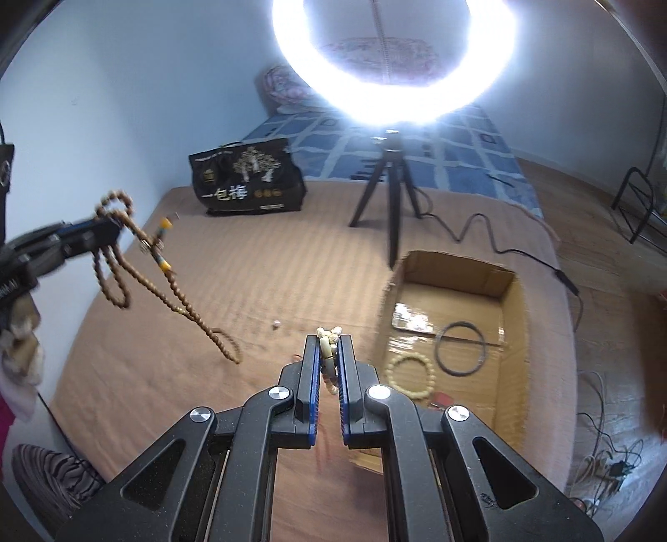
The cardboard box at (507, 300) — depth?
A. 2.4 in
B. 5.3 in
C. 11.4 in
C. 11.4 in
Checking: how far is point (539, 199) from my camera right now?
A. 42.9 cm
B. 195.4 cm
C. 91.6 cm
C. 91.6 cm
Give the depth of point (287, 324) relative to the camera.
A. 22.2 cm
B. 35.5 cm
B. 35.5 cm
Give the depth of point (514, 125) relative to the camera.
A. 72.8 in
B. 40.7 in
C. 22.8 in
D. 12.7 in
B. 40.7 in
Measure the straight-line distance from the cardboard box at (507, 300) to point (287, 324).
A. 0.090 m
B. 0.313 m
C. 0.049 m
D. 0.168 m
B. 0.313 m
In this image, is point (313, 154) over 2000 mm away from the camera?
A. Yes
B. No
B. No
